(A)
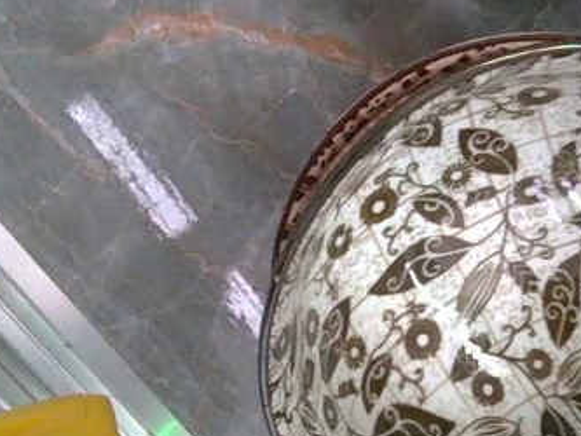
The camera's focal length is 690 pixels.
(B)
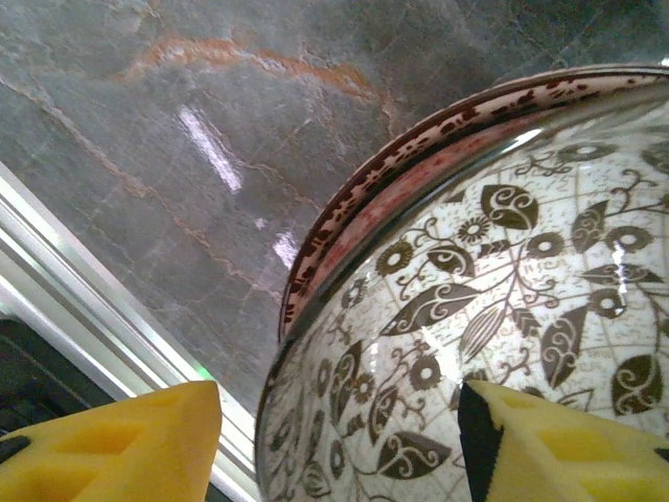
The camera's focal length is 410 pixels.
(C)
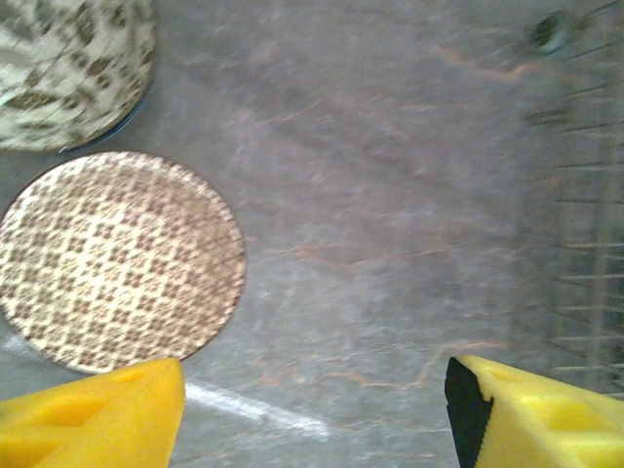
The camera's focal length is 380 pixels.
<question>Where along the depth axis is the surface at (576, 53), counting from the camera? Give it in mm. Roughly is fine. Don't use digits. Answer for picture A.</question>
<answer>one hundred fourteen millimetres</answer>
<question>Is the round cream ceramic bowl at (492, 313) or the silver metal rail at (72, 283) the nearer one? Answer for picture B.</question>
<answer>the round cream ceramic bowl</answer>
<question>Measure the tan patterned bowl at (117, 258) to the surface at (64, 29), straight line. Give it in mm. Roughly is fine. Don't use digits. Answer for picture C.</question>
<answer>one hundred thirty millimetres</answer>
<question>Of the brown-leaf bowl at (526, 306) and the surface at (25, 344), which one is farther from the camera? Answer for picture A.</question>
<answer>the surface at (25, 344)</answer>
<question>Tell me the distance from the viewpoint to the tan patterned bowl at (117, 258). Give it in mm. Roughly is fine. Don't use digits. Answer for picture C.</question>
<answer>two hundred thirty-seven millimetres</answer>
